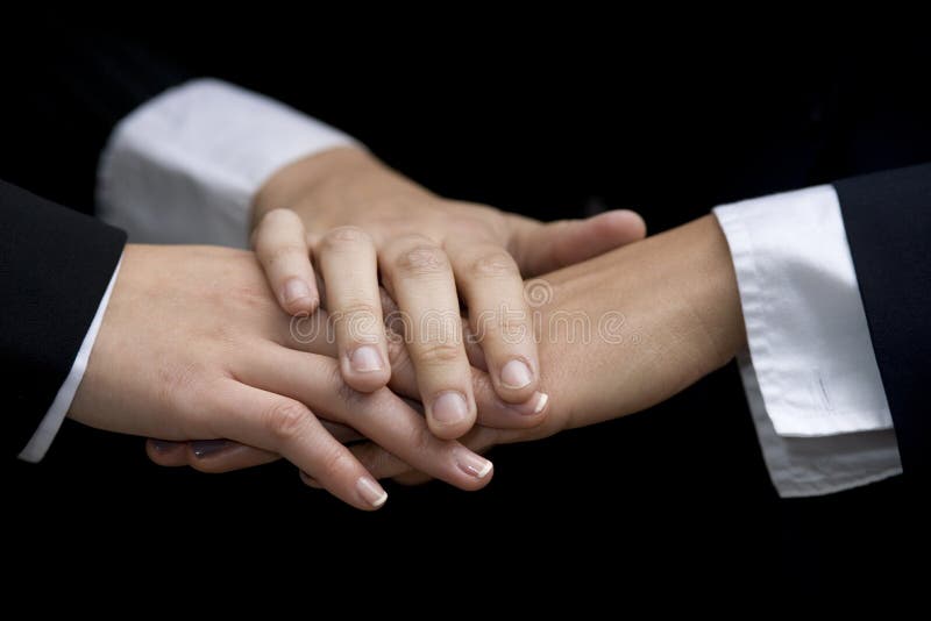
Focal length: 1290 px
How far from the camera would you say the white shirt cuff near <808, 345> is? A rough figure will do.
0.50m
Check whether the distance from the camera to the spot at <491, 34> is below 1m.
yes
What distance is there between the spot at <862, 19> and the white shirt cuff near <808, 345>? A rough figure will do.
0.20m
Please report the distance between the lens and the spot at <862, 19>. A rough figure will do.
0.62m
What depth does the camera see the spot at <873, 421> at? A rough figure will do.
0.48m
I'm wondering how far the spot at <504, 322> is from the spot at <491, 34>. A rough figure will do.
0.26m
